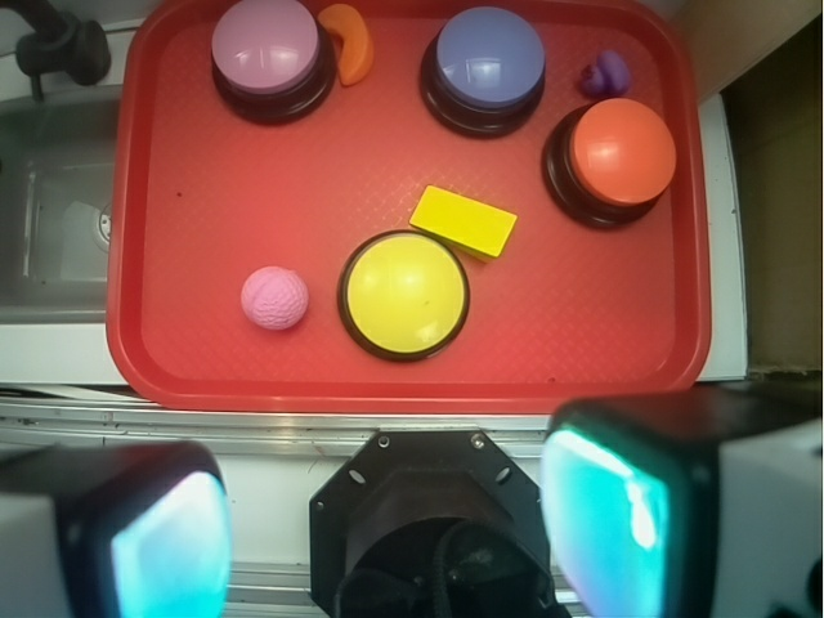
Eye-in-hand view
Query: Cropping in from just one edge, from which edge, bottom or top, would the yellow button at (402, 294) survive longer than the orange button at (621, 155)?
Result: top
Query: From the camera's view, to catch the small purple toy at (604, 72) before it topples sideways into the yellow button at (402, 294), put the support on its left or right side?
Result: left
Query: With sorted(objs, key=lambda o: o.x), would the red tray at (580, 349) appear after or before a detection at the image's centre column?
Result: after
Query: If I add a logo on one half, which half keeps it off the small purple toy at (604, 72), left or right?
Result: left
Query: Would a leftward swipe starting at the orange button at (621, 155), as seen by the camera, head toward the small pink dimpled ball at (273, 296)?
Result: yes
